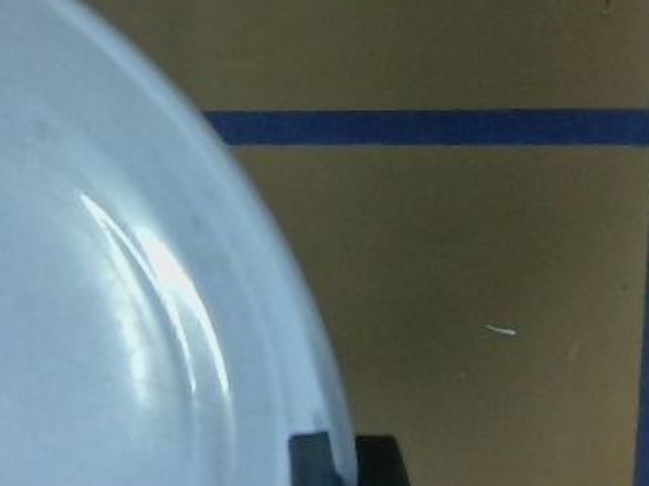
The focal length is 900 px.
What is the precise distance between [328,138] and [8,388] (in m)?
0.114

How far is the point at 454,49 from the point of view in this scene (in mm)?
245

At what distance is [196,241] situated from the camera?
16.2cm

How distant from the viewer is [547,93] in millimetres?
245

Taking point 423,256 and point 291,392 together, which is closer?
point 291,392

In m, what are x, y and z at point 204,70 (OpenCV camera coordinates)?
(-0.034, -0.050, 0.255)

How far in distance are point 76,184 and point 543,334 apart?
152 mm

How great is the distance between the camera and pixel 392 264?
264mm

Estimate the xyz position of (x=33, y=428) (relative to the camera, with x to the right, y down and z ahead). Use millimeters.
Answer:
(-59, 38, 185)

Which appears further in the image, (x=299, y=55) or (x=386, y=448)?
(x=299, y=55)

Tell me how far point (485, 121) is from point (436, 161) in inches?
0.69

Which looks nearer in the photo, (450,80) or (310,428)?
(310,428)

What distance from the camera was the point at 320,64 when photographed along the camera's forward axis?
250 mm

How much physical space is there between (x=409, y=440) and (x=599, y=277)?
74 millimetres

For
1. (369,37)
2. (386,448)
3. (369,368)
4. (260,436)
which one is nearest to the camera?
(386,448)

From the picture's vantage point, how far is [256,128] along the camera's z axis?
25.8cm

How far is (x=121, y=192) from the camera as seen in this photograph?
163 mm

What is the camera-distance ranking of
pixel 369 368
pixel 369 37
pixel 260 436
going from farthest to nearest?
pixel 369 368, pixel 369 37, pixel 260 436

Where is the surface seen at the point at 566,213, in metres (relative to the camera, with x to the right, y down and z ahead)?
(0.067, -0.008, 0.254)

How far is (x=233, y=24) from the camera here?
0.250 metres

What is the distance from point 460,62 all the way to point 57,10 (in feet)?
0.426

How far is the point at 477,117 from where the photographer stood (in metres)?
0.249

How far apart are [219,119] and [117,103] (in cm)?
10.7
